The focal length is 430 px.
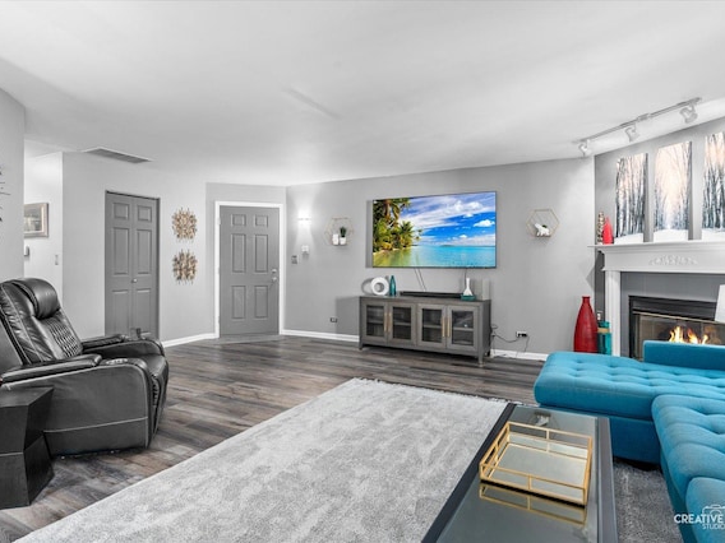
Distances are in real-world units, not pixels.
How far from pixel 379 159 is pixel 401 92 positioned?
1.97m

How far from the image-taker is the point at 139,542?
1718 mm

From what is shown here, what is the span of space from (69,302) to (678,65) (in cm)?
588

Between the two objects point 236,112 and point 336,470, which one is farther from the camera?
point 236,112

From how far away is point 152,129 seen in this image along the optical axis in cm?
401

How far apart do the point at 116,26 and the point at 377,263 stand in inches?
169

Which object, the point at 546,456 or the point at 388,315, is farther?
the point at 388,315

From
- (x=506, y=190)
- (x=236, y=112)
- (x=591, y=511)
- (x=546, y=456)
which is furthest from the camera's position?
(x=506, y=190)

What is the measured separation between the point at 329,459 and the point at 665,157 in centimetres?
399

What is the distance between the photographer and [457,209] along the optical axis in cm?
552

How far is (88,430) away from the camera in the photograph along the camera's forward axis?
2.49 metres

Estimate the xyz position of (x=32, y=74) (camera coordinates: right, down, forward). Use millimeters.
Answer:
(-2171, -1297, 2855)

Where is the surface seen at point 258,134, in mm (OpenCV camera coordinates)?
(-992, -1308, 4136)

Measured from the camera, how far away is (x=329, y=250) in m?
6.50

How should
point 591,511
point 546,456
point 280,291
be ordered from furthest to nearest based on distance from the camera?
point 280,291, point 546,456, point 591,511

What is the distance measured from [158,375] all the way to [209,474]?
90cm

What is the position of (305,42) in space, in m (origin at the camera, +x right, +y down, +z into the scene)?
(-0.32, -1.28, 2.43)

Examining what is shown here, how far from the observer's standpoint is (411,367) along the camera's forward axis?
187 inches

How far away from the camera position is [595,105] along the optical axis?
3.33 metres

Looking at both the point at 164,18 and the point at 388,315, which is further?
the point at 388,315

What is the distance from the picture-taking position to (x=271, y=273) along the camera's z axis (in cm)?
680

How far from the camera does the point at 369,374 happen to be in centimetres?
446

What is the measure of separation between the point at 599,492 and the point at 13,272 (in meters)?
3.91
